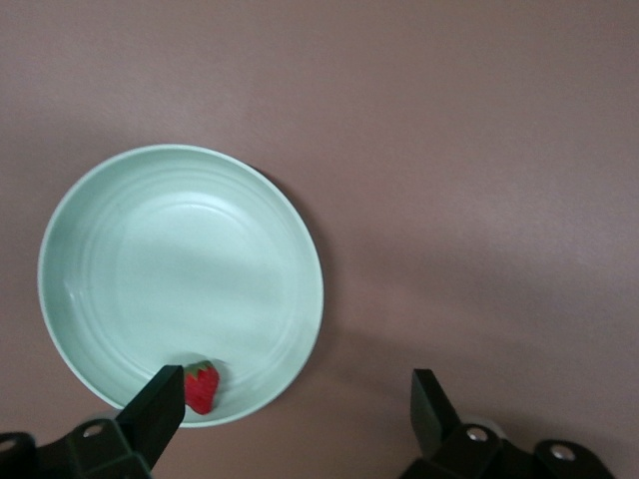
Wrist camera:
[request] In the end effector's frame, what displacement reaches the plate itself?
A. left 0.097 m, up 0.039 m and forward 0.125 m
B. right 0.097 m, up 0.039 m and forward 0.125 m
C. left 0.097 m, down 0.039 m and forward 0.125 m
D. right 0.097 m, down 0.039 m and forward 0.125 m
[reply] A
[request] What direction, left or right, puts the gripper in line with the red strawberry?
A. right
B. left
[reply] B
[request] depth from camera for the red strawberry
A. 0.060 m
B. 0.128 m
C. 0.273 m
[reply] C
